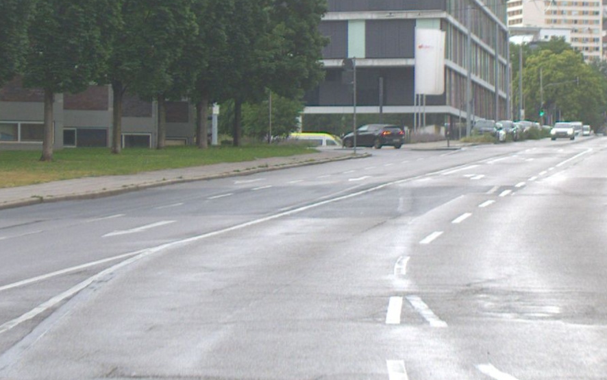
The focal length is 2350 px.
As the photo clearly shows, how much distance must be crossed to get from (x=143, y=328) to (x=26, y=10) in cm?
5189

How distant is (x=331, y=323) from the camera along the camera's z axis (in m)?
18.0

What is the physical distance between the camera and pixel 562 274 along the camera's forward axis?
23.9 meters

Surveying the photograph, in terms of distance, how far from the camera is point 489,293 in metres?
21.2

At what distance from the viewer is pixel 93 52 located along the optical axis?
3119 inches

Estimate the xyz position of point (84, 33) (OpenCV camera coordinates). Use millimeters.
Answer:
(-7365, -5227, 78802)

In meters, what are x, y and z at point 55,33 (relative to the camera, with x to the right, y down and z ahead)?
(-8.37, -5.23, 78.84)

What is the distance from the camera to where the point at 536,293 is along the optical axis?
21.2 metres

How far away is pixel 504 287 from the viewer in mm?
22093

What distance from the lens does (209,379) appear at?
46.3 ft

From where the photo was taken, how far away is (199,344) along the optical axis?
16609 millimetres

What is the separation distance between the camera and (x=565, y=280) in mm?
22907

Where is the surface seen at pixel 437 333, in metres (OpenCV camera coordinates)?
(0.98, 1.05, 17.38)
